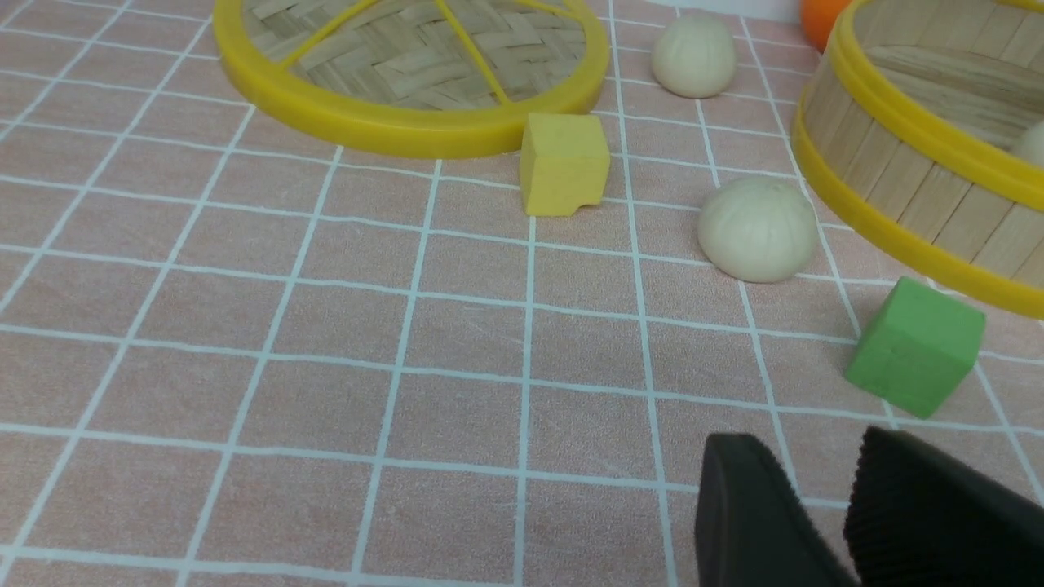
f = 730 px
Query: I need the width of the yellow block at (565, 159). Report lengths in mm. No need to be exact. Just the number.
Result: 41
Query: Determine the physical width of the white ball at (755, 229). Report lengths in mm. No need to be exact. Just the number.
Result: 52
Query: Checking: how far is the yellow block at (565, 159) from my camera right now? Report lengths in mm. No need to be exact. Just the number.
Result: 331
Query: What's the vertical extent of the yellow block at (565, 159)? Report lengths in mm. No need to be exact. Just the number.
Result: 35
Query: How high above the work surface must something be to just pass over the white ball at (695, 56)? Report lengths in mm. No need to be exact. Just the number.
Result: 38
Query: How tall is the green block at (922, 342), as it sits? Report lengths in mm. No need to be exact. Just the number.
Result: 39
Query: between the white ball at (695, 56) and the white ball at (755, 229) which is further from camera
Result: white ball at (695, 56)
